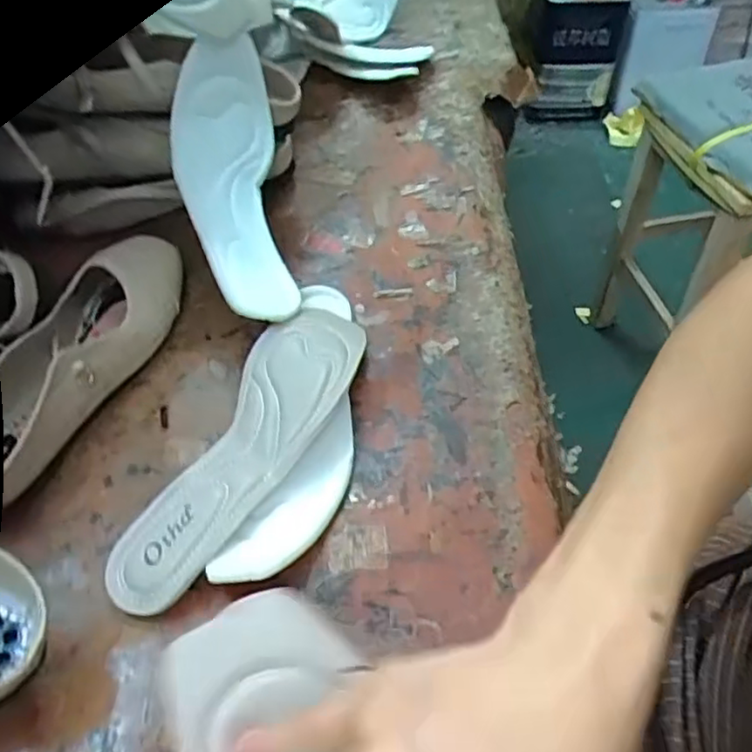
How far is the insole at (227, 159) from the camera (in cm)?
51.0
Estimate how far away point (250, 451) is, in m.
0.399
